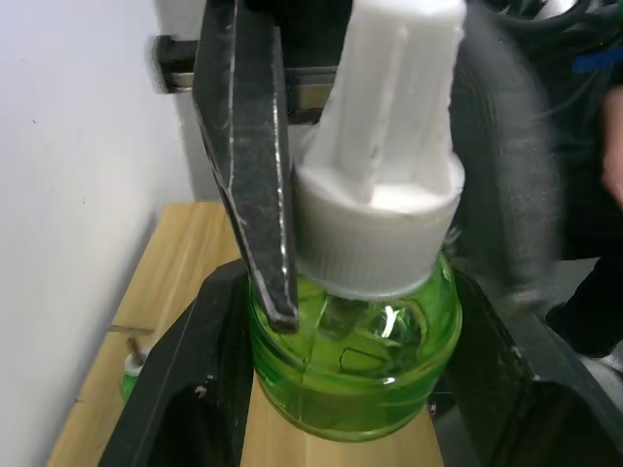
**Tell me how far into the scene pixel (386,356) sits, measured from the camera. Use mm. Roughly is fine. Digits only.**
62

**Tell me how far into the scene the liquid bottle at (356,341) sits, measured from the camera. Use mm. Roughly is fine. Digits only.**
61

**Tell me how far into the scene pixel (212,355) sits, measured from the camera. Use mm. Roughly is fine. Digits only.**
60

